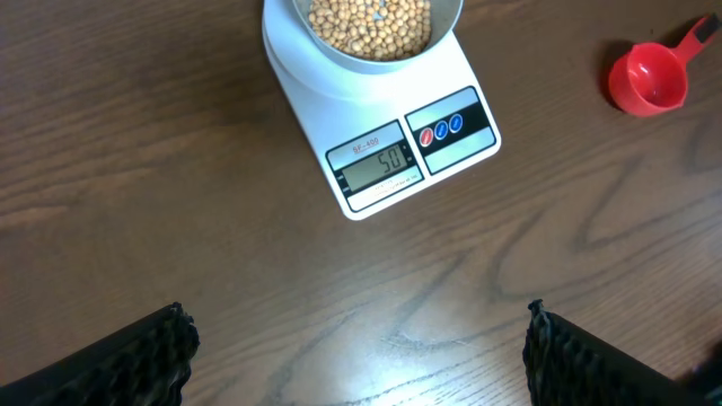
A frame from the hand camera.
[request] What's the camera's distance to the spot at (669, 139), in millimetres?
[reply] approximately 356 millimetres
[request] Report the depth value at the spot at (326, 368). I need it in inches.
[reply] approximately 12.0 inches
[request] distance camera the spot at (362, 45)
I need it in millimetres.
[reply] approximately 270 millimetres
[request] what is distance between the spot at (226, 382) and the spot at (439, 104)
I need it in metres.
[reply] approximately 0.288 metres
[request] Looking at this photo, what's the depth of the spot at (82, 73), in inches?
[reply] approximately 11.8 inches
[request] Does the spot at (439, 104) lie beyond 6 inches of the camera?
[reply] yep
